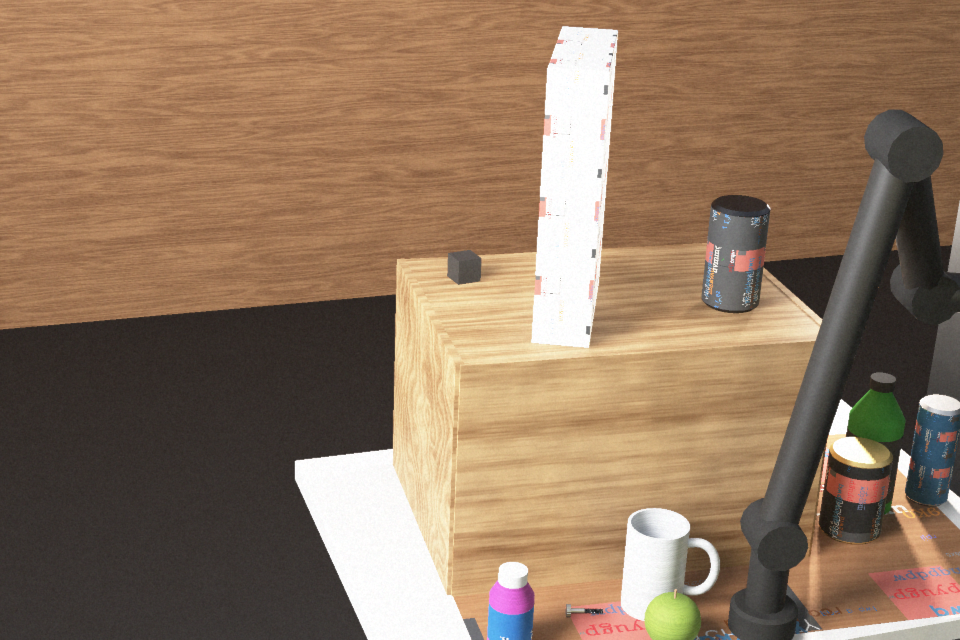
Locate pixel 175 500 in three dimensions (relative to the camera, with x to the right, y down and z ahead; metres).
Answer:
(-0.600, 0.356, 3.075)

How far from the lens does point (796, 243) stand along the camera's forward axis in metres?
4.44

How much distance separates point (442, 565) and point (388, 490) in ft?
0.72

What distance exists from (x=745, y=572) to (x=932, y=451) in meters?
0.31

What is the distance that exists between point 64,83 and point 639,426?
2.32 metres

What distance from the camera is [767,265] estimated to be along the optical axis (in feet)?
14.44

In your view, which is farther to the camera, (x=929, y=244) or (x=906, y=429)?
(x=906, y=429)

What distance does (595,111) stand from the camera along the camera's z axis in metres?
1.57

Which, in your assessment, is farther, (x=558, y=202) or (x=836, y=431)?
(x=836, y=431)

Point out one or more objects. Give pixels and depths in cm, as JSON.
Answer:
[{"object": "cube", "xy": [464, 267], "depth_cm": 181.4}]

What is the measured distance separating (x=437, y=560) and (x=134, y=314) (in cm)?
228.8

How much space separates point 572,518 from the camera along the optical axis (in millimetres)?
1724

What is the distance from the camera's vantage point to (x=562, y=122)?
5.168 ft

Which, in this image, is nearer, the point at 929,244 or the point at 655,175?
the point at 929,244

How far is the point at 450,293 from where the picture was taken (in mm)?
1794

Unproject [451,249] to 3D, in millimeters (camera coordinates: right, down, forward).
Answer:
(-75, -185, 4096)

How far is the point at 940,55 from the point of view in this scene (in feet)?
14.26

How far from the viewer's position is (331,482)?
194.9 cm
